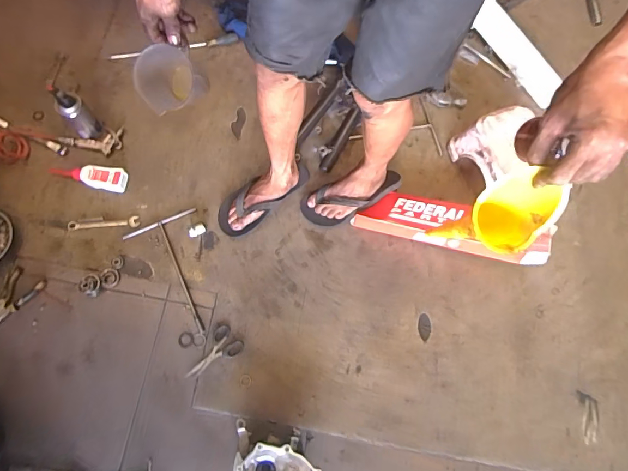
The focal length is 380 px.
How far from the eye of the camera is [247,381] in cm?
95.7

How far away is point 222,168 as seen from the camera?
110.9 cm

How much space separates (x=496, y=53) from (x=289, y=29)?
1.016 metres

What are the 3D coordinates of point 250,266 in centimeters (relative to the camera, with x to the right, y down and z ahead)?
(-17.3, 8.5, 103.6)

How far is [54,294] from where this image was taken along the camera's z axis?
101.7 cm

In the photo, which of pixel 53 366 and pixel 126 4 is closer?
pixel 53 366

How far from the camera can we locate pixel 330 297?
1.023m

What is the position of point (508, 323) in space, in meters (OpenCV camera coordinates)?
(0.513, 0.233, 1.034)

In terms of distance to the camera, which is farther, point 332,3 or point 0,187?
point 0,187

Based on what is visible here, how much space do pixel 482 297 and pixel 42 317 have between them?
1.181 metres

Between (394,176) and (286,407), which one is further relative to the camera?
(394,176)

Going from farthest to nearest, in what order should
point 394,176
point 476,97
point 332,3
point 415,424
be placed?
point 476,97
point 394,176
point 415,424
point 332,3

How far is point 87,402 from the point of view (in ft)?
3.098

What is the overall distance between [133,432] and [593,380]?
1.151m

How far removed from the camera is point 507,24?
1303mm

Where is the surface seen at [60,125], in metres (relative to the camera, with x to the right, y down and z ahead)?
(-0.789, -0.342, 1.172)

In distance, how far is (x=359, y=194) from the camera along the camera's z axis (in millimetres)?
1044

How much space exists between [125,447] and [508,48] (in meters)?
1.612

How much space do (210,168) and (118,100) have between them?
38.7cm

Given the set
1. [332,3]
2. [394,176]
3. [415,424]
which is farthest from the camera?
[394,176]

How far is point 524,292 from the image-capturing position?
105.6cm

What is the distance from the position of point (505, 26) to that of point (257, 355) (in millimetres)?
1310

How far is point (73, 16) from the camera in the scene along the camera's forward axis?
4.218 feet
